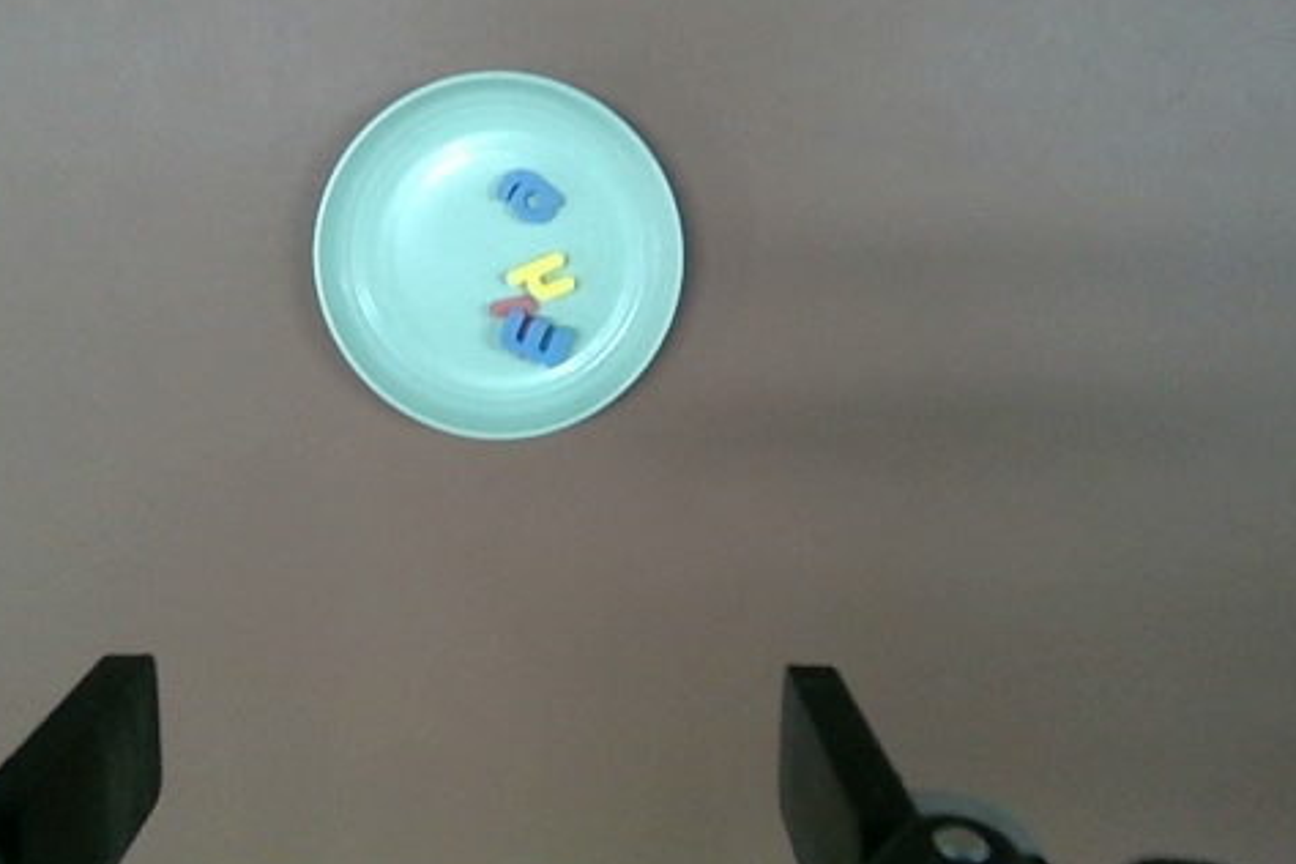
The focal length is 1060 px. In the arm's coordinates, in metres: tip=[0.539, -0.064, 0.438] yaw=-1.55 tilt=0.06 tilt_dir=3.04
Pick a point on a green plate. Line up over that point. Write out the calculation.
Green plate: pixel (408, 255)
Where the gripper would land: (527, 313)
Offset right in the picture ~ -0.065 m
Offset up in the picture ~ 0.033 m
Picture right, in the arm's axes = (cos(yaw), sin(yaw)) = (cos(-1.55), sin(-1.55)) = (0.021, -1.000)
Picture up, in the arm's axes = (-sin(yaw), cos(yaw)) = (1.000, 0.021)
Move = offset right * picture right + offset up * picture up = -0.065 * (0.021, -1.000) + 0.033 * (1.000, 0.021) = (0.032, 0.066) m
Goal = tip + move = (0.539, -0.064) + (0.032, 0.066) = (0.571, 0.002) m
Length of the move = sqrt(0.032**2 + 0.066**2) = 0.073 m
Lined up before the move (within 0.02 m)? 0.073 >= 0.02, so no
